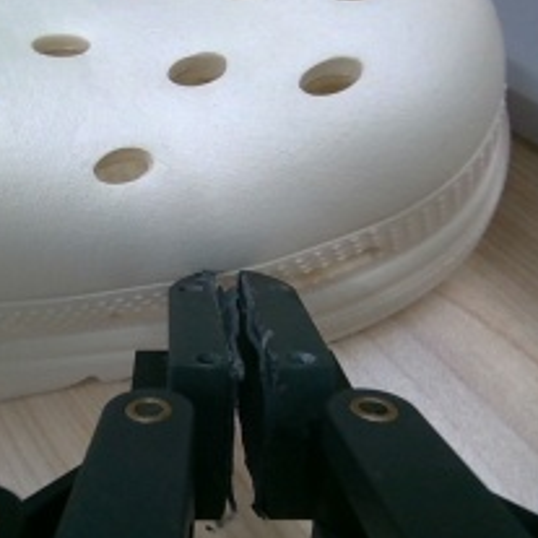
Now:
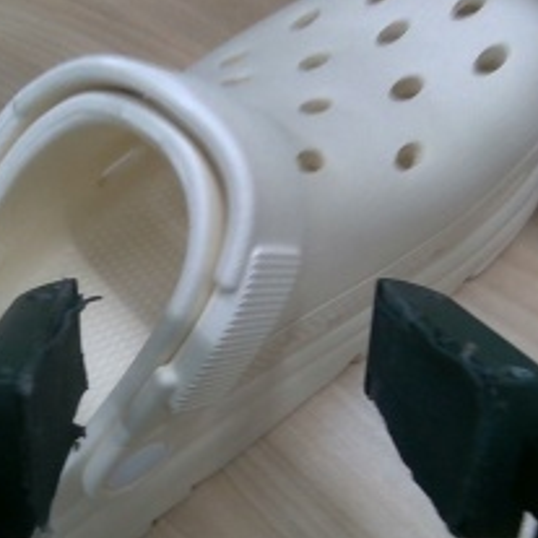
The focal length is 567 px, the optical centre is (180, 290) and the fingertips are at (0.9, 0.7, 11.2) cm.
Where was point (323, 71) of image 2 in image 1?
[123, 2]
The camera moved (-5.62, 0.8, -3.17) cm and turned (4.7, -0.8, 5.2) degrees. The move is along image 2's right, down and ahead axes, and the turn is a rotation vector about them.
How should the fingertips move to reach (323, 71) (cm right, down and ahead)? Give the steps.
Same point in image 1: (123, 2)
Lens distortion: small
Without the rotation = (123, 2) rotated by (-4.7, 0.8, -5.2) degrees = (110, 64)
Shift in x = 110 − 323 = -213 px
Pixels from centre = 110 − 180 = -70 px
Depth = (focal length × move right − pixels from centre × move ahead) / shift = (567 × (-5.62) − (-70) × (-3.17)) / (-213) = (-3186.54 − 221.9) / (-213) = -3408.44 / (-213) = 16.0 cm
Right of the camera = (x − centre x) × depth / focal length = (323 − 180) × 16.0 / 567 = 4.0 cm
Down from the camera = (y − centre y) × depth / focal length = (71 − 290) × 16.0 / 567 = -6.2 cm
Offset = (right, down, depth) − fingertips = (4.0, -6.2, 16.0) − (0.9, 0.7, 11.2) = (3.1, -6.9, 4.8) cm
If I closed now, would that point be between the fingertips? no
